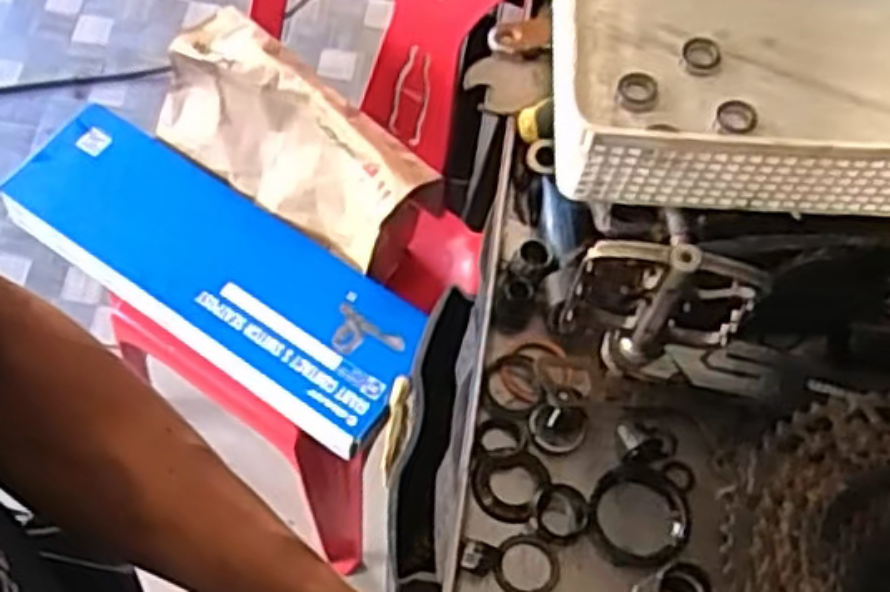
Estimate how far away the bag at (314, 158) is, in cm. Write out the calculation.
Endpoints: (172, 41), (420, 207)
Physical size ≈ 32.8 cm
Size in pixels = sqrt((420 - 172)^2 + (207 - 41)^2) = 298 px
Focal length ≈ 980 px
Depth = focal length * physical size / size in pixels = 980 * 32.8 / 298 = 107.9 cm
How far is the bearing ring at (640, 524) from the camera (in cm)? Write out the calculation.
Endpoints: (637, 464), (637, 572)
Physical size ≈ 6.5 cm
Size in pixels = 572 - 464 = 108 px
Depth = focal length * physical size / size in pixels = 980 * 6.5 / 108 = 59.0 cm
